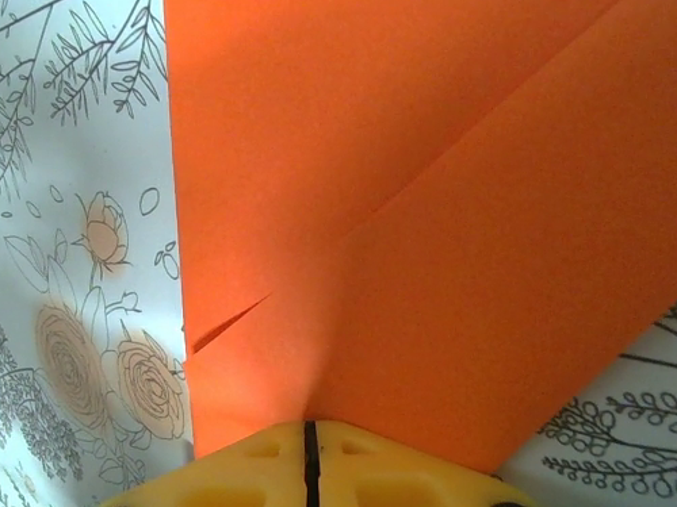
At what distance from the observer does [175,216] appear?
0.102m

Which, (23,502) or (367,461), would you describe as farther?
(23,502)

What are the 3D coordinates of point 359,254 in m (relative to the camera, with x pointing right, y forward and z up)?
(0.003, 0.077, 0.000)

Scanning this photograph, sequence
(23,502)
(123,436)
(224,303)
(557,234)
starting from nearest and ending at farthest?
(557,234), (224,303), (123,436), (23,502)

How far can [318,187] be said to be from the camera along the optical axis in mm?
79

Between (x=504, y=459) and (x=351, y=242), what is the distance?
0.036m

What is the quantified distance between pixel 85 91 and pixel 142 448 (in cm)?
9.0

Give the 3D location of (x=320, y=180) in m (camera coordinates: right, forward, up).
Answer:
(-0.003, 0.078, 0.011)

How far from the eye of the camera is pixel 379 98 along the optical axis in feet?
0.226

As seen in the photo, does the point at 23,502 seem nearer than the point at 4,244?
No

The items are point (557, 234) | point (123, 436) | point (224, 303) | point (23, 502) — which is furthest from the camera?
point (23, 502)

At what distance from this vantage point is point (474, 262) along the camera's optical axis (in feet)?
0.221

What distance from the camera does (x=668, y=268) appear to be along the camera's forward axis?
0.183ft

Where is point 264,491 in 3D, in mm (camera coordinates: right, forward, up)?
(-10, 68, -31)

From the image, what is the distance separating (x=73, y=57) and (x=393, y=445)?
99 mm

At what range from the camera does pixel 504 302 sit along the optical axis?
0.066m

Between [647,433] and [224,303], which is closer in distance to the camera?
[647,433]

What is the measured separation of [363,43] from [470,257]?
0.100 ft

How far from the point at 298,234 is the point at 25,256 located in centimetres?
10.8

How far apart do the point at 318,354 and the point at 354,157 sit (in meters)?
0.033

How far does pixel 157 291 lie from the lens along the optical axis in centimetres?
11.2

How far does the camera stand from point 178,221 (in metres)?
0.100

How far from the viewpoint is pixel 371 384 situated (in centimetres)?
8.2
